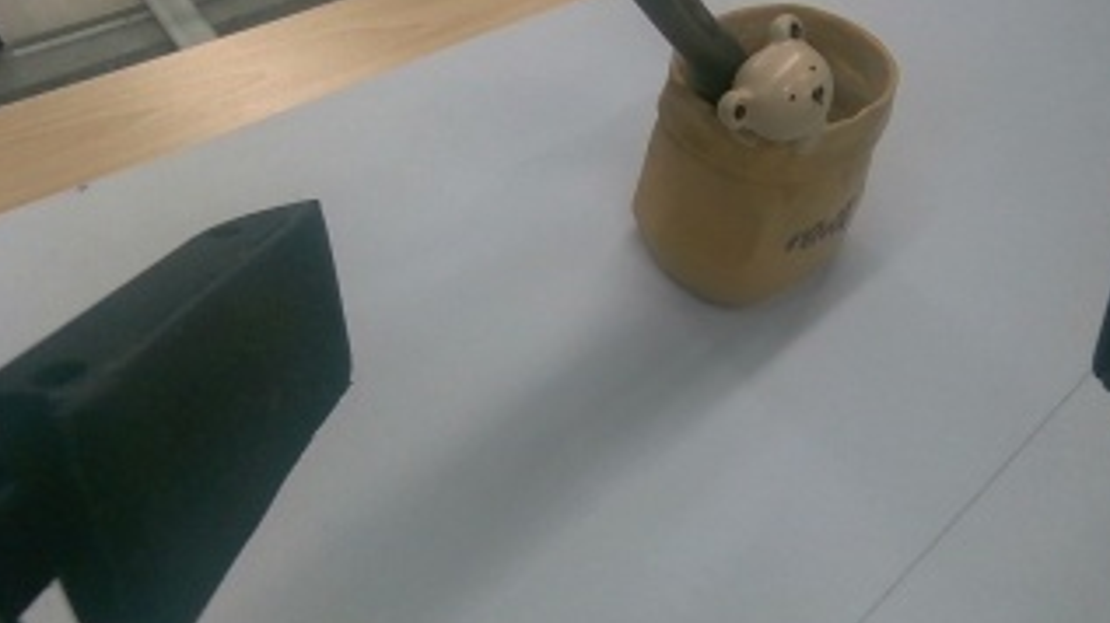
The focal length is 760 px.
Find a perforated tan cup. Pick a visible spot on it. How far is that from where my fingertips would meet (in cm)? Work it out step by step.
Where the fingertips would meet: pixel (705, 264), depth ≈ 10.8 cm
Perforated tan cup: pixel (747, 201), depth ≈ 24.0 cm
Ahead = object depth − fingertip depth = 24.0 − 10.8 = 13.2 cm
Right of the fingertips ≈ 1.9 cm
Down from the fingertips ≈ -2.6 cm
Straight-line distance = √(ahead² + right² + down²) = √(13.2² + 1.9² + (-2.6)²) = 13.6 cm
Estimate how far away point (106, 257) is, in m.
0.269
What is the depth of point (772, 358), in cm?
26.9
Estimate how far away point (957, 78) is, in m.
0.386
